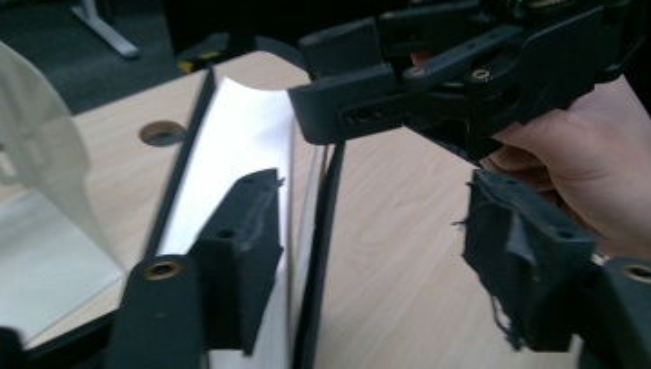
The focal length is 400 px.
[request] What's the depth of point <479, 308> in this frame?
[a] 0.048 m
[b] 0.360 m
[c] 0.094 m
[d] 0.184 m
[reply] b
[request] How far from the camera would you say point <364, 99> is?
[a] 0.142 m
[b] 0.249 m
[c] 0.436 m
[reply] a
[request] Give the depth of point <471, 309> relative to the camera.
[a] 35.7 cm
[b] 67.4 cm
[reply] a
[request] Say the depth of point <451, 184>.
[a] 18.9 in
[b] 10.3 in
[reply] a
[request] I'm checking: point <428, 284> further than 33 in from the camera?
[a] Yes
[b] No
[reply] b
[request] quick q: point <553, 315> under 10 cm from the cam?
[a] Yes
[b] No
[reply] a
